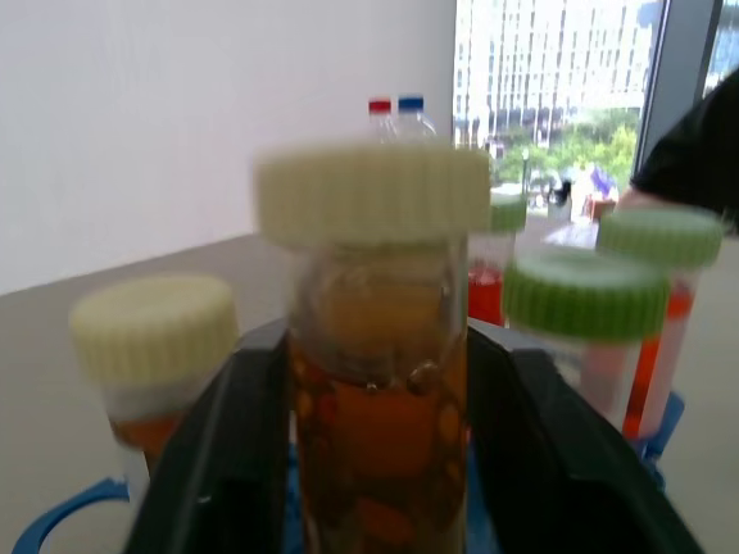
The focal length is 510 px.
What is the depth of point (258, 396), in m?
0.075
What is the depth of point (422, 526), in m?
0.084
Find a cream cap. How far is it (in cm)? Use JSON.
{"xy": [159, 330], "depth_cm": 10.4}
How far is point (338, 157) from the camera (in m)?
0.068
